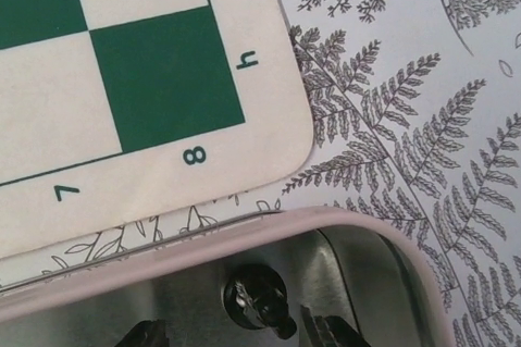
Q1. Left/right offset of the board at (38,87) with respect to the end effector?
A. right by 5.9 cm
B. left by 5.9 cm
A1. B.

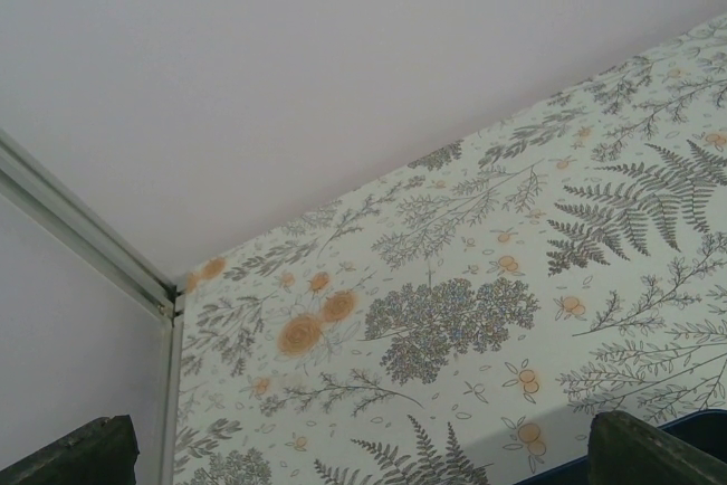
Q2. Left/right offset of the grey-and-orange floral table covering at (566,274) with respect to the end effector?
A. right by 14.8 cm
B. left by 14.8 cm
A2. A.

